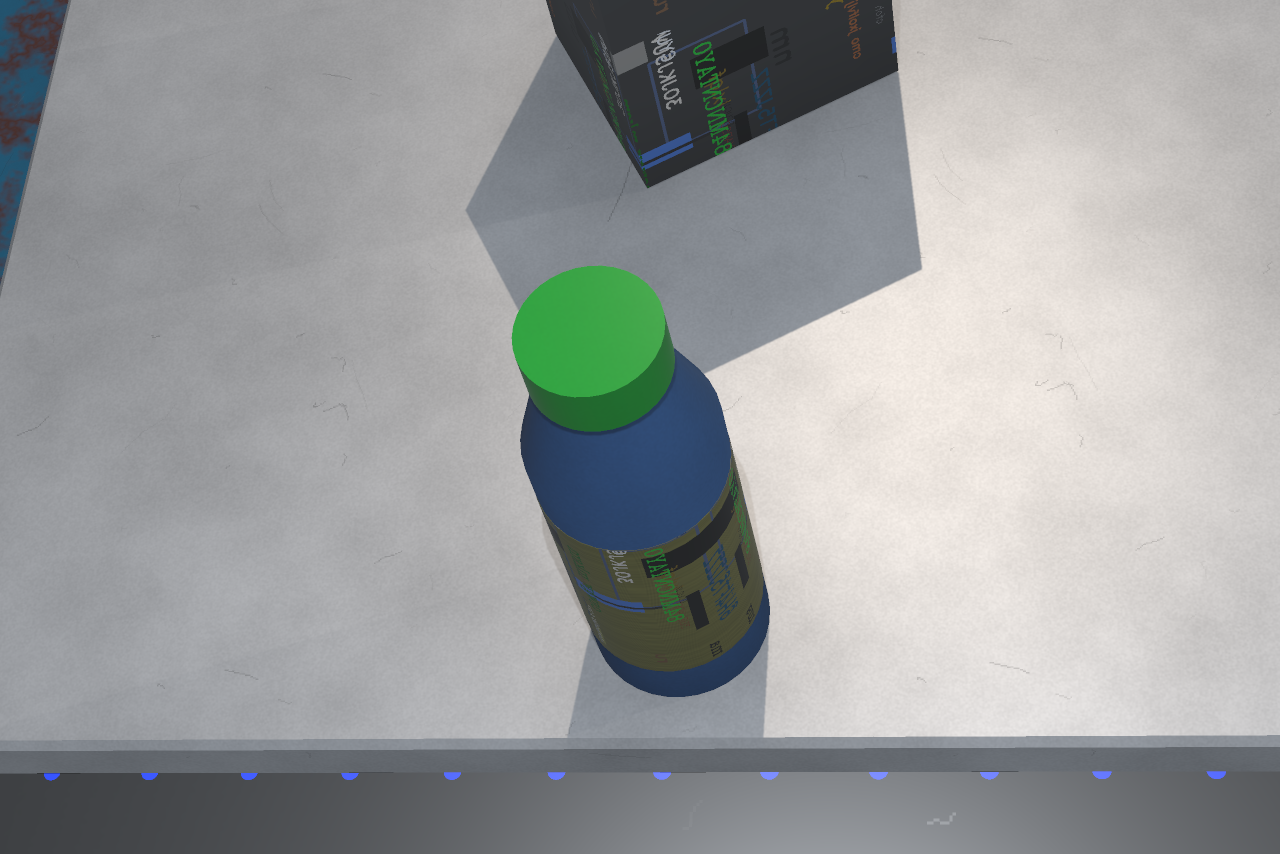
Looking at the bottle, how wide is it, in millimeters? Answer in JSON.
Answer:
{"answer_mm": 41}
